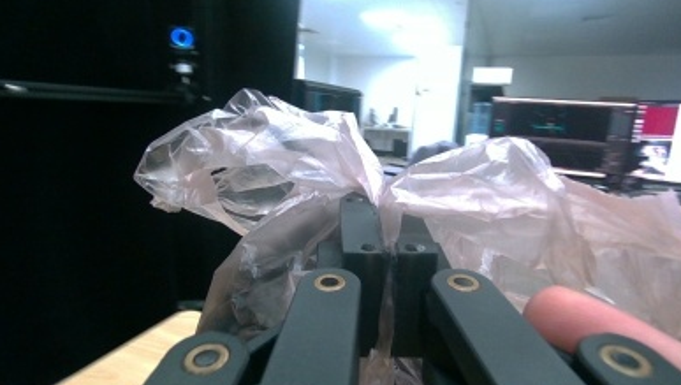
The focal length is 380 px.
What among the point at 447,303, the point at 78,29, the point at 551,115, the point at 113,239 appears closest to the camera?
the point at 447,303

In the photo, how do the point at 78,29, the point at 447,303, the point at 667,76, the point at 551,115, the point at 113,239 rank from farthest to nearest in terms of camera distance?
1. the point at 667,76
2. the point at 551,115
3. the point at 113,239
4. the point at 78,29
5. the point at 447,303

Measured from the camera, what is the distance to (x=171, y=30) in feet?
4.275

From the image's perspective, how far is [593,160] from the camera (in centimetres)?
160.4

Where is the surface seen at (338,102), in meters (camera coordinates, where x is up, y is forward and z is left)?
(0.422, 1.809, 0.008)

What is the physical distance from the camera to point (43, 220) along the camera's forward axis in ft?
3.549

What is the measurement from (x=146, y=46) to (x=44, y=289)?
0.824 m

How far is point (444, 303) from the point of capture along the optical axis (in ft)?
0.216

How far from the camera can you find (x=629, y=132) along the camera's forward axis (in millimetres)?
1544

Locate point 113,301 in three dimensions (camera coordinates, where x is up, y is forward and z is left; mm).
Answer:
(-370, 1287, 769)

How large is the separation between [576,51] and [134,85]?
14.355ft

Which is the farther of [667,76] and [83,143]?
[667,76]

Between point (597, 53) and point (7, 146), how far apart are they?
4.815 meters

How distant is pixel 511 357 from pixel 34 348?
4.781 ft

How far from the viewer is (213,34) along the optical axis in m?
1.314

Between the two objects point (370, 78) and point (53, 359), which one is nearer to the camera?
point (53, 359)

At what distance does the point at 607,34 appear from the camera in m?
3.883

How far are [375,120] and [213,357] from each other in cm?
472.2

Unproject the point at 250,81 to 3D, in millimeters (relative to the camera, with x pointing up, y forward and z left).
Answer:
(404, 1402, 327)

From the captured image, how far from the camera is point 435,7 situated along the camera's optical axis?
4.077 m

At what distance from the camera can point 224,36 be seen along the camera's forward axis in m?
1.350

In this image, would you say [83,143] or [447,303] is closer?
[447,303]

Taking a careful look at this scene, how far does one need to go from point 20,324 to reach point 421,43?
4285mm
